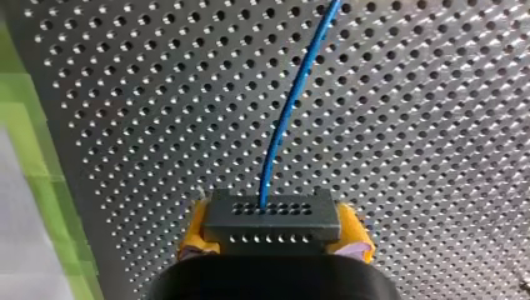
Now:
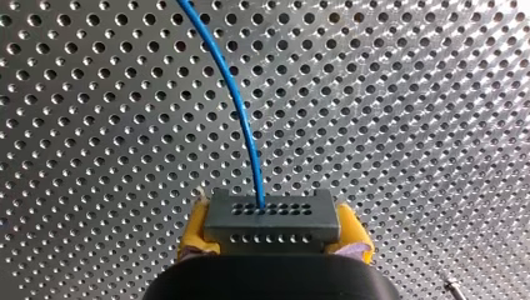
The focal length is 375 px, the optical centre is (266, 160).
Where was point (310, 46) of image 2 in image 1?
[394, 57]
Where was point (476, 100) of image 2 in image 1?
out of view
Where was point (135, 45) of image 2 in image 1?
[235, 63]
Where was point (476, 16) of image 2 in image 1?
out of view
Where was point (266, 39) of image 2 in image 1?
[352, 52]
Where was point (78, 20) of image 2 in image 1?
[188, 43]
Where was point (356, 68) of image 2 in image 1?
[439, 75]
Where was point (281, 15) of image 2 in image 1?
[368, 30]
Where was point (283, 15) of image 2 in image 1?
[369, 30]
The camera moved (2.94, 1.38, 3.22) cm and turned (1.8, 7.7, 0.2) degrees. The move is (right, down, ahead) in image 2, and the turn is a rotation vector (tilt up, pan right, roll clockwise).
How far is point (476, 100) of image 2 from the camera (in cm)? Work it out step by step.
Match in image 1: out of view, so can't triangulate
Depth: about 35.3 cm
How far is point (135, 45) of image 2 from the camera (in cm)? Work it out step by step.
Match in image 1: (235, 63)
Lens distortion: small
With the camera's turn undone = (235, 63) rotated by (-1.8, -7.7, -0.2) degrees = (183, 74)
Shift in x = 183 - 135 = 48 px
Pixels from centre = 183 - 266 = -83 px
Depth = (focal length * move right - pixels from centre * move ahead) / shift = (375 * 2.94 - (-83) * 3.22) / 48 = (1102.5 - (-267.26)) / 48 = 1369.76 / 48 = 28.5 cm
